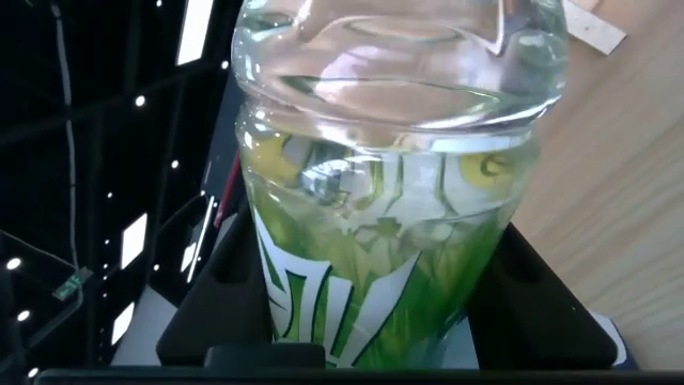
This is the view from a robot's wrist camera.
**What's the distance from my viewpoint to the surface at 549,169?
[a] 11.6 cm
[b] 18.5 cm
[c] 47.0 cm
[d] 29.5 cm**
[d]

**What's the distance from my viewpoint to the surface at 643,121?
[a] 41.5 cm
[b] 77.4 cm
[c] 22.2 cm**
[c]

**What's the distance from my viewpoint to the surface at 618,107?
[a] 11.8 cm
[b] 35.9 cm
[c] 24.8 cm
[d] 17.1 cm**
[c]

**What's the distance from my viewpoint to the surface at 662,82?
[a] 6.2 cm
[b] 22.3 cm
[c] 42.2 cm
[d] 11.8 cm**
[b]

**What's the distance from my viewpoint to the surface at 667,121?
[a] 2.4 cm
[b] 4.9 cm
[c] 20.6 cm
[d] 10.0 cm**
[c]

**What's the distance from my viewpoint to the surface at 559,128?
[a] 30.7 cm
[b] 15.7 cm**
[a]

